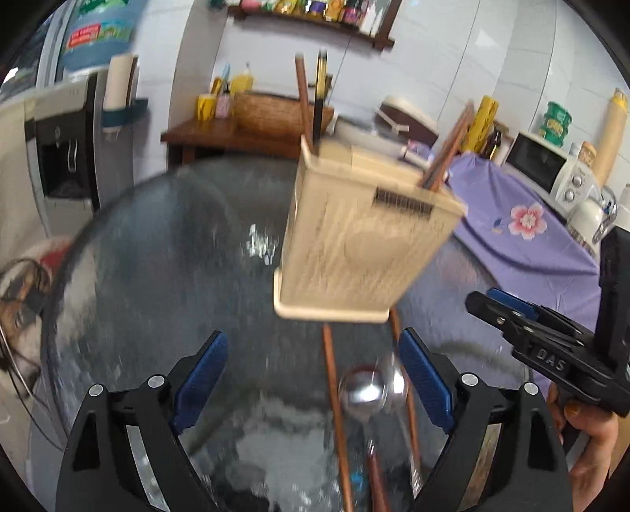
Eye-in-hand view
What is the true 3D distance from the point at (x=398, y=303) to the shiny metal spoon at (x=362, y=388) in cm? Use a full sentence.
The distance separating the point at (x=398, y=303) and the shiny metal spoon at (x=362, y=388) is roughly 15.1 centimeters.
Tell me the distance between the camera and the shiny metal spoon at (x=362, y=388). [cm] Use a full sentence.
The shiny metal spoon at (x=362, y=388) appears at a camera distance of 17.9 centimeters.
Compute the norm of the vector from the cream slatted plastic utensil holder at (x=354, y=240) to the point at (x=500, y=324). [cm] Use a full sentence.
As the crow flies, the cream slatted plastic utensil holder at (x=354, y=240) to the point at (x=500, y=324) is 12.8 centimeters.
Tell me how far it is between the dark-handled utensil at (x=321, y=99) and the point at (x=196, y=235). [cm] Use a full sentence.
The direct distance between the dark-handled utensil at (x=321, y=99) and the point at (x=196, y=235) works out to 23.1 centimeters.
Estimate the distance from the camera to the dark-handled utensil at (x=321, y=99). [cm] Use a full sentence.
The dark-handled utensil at (x=321, y=99) lies at roughly 16.1 centimeters from the camera.
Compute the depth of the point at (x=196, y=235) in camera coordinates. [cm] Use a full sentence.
The photo places the point at (x=196, y=235) at a depth of 29.4 centimeters.
